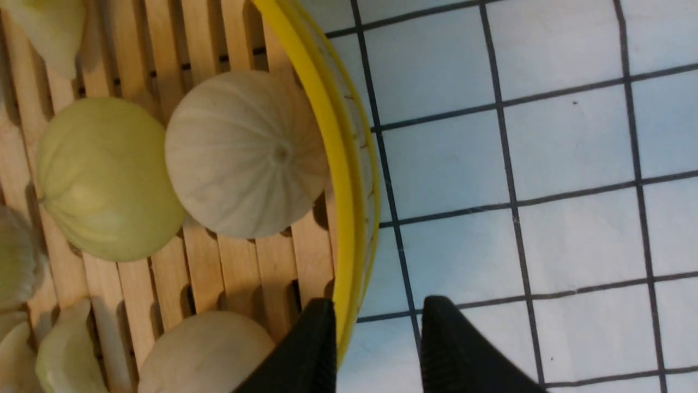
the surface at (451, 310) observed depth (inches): 4.2
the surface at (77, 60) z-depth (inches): 7.0
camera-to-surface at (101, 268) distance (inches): 7.5
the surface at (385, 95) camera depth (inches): 7.6
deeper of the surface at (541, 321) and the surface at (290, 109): surface at (541, 321)
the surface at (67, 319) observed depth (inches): 7.4
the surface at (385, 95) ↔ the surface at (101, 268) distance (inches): 5.0
